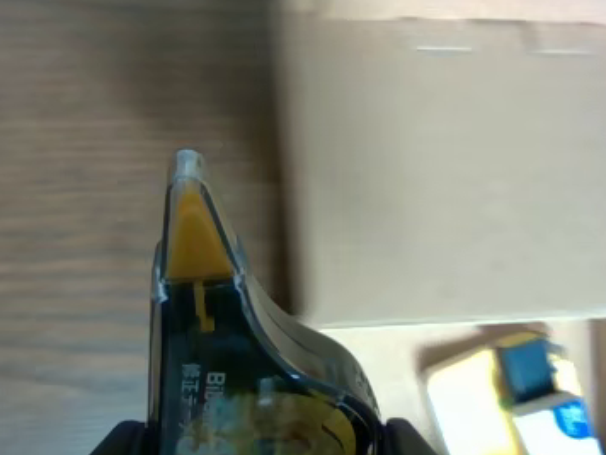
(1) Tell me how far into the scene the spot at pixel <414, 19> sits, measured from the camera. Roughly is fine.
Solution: Approximately 9 in.
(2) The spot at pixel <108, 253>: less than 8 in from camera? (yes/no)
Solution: No.
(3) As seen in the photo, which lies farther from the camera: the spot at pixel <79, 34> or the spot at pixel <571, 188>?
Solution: The spot at pixel <79, 34>.
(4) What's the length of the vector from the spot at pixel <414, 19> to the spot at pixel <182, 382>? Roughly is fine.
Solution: Approximately 8 in.
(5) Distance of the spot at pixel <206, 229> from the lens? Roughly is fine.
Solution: Approximately 3 in.
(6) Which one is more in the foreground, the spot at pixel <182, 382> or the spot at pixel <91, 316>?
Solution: The spot at pixel <182, 382>.
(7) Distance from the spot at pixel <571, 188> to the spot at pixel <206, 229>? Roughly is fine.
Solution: Approximately 7 in.
